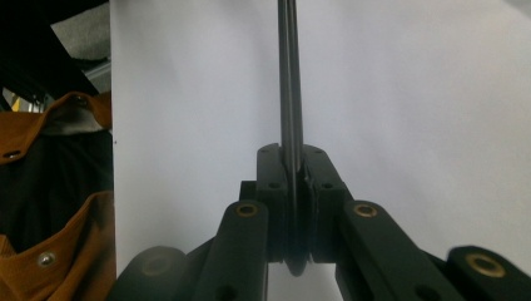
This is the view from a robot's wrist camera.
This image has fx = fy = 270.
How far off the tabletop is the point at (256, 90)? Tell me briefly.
The point at (256, 90) is 0.0 in above the tabletop.
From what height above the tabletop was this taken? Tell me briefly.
The camera is 5.8 in above the tabletop.
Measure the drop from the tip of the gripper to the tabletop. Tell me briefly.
The fingertips are 1.7 in off the tabletop.
